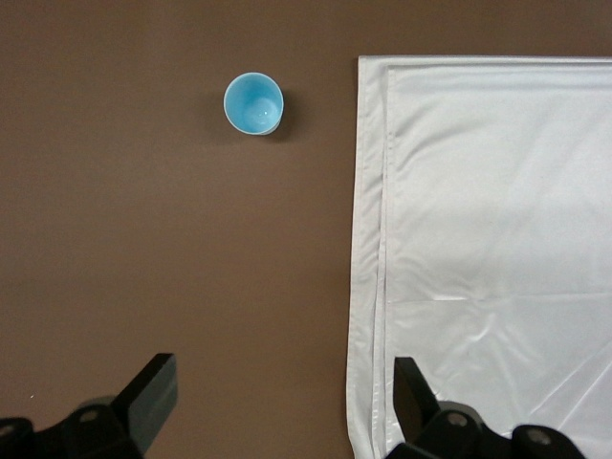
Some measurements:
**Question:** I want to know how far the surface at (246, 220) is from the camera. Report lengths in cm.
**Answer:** 57.1 cm

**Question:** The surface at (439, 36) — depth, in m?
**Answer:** 0.537 m

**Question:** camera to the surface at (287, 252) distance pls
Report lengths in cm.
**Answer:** 57.6 cm

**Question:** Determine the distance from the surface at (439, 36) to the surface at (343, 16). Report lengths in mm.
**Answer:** 143 mm

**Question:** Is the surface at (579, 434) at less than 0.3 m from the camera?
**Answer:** no

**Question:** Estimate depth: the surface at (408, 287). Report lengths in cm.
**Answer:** 58.1 cm

